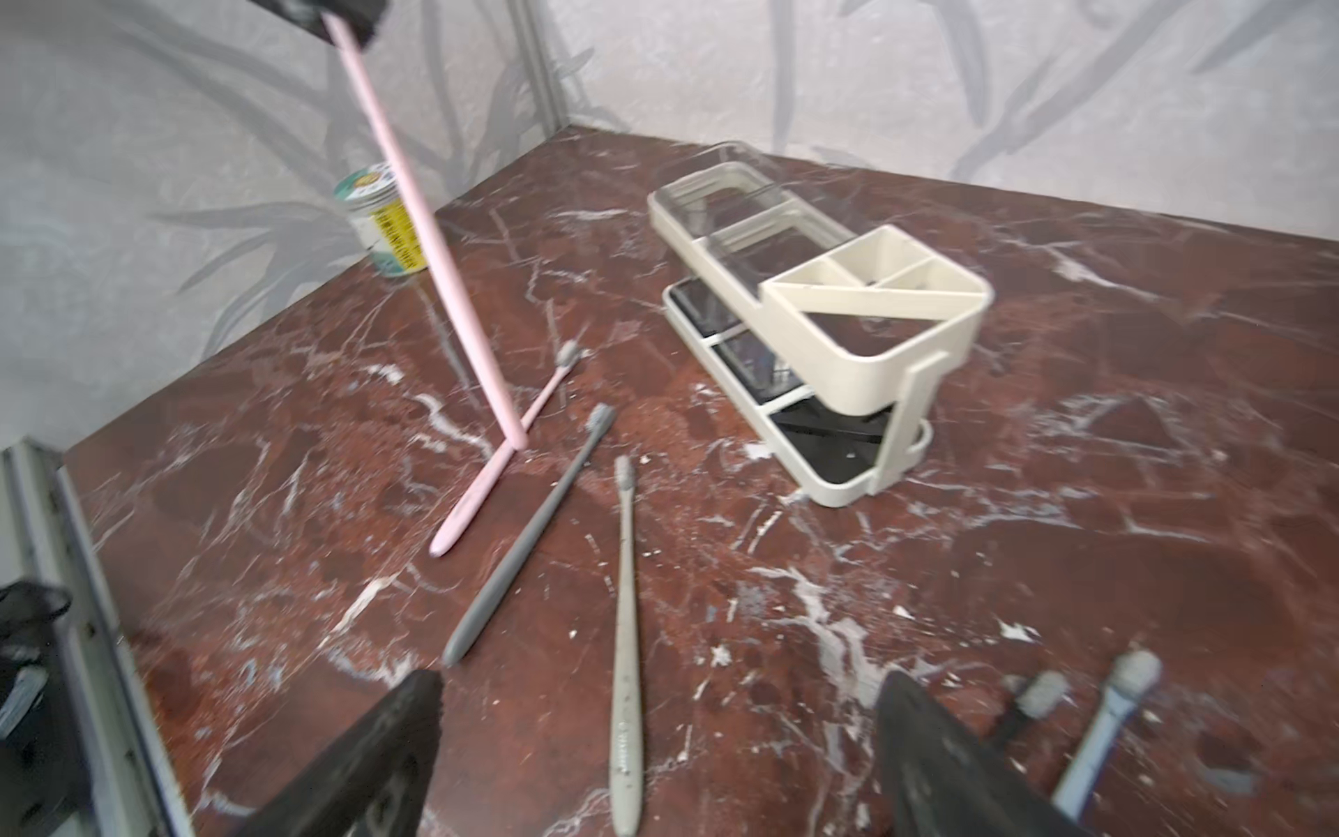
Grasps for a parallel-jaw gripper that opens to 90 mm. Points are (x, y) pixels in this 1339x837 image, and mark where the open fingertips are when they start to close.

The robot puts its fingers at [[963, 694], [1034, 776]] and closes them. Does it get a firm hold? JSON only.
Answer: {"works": false, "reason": "slips"}

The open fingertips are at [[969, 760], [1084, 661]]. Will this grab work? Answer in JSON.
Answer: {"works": true}

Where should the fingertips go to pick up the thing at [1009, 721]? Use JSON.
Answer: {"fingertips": [[991, 674], [1062, 745]]}

